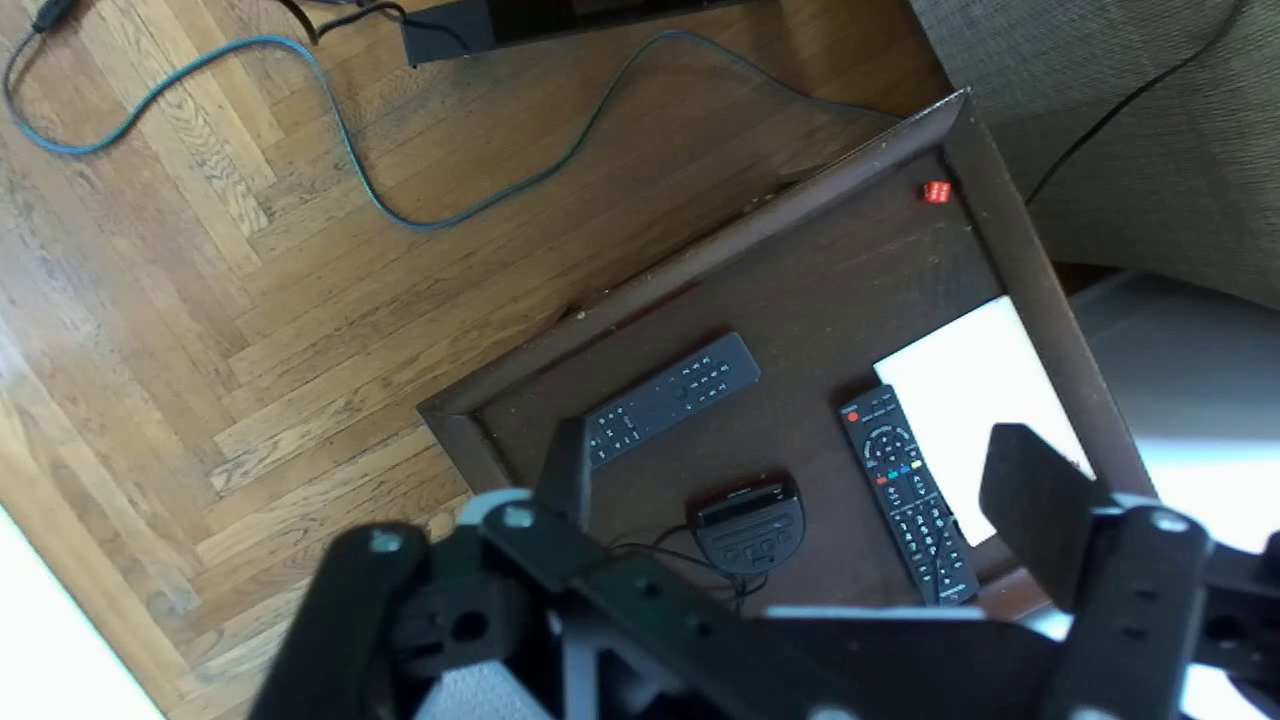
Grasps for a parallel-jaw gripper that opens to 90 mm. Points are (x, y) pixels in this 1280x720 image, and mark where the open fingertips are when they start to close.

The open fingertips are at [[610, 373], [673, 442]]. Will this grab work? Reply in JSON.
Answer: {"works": true}

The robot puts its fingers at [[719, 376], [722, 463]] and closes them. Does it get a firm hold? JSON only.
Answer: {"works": false, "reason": "finger_hits_object"}

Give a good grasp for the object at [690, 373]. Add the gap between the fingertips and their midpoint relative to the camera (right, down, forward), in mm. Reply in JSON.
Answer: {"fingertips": [[648, 361], [687, 424]], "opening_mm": 65, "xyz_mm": [19, 26, 626]}

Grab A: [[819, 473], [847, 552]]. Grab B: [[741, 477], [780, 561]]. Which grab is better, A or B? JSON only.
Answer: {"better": "B", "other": "misses"}

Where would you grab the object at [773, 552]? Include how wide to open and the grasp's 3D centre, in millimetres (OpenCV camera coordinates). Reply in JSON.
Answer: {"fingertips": [[777, 461], [803, 552]], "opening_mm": 89, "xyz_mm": [127, 127, 644]}

